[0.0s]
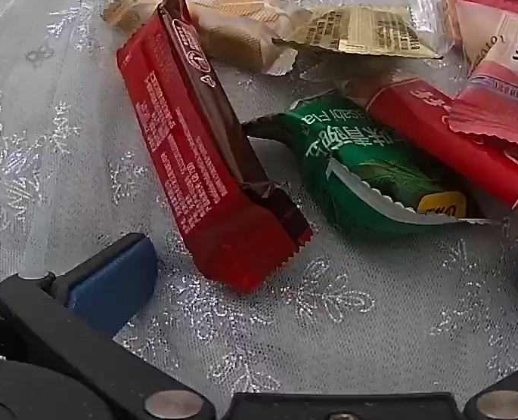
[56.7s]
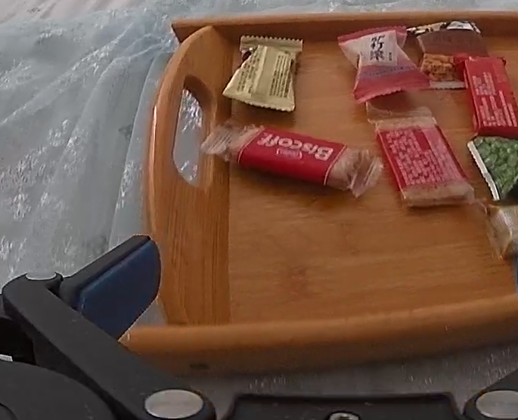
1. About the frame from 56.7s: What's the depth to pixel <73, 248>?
25.7 cm.
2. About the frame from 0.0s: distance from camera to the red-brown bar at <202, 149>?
About 13.9 cm from the camera.
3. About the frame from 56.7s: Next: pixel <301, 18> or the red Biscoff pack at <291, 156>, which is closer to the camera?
The red Biscoff pack at <291, 156>, it seems.
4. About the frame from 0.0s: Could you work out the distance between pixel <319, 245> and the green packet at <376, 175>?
approx 2.8 cm
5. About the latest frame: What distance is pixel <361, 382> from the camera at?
21.0 cm or so.
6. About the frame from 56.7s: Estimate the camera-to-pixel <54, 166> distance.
It's about 29.3 cm away.
